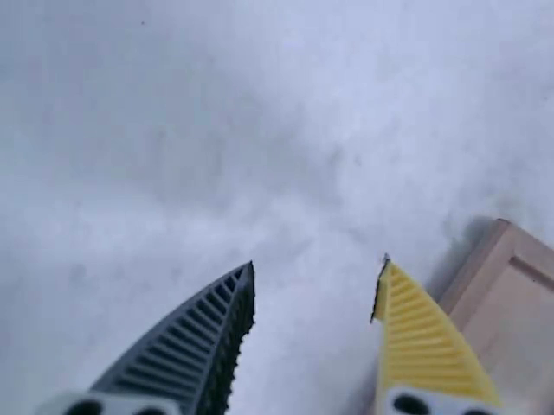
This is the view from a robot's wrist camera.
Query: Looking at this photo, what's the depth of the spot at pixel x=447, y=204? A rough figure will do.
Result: Roughly 6 in from the viewpoint.
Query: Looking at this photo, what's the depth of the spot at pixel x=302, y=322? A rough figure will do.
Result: Roughly 6 in from the viewpoint.
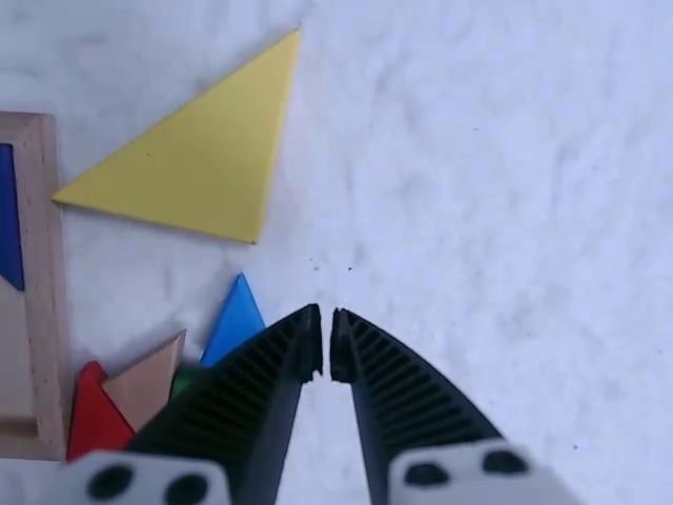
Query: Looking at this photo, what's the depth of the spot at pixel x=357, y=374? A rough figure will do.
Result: Roughly 4 in from the viewpoint.
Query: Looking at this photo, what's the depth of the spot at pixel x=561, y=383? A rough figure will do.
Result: Roughly 7 in from the viewpoint.
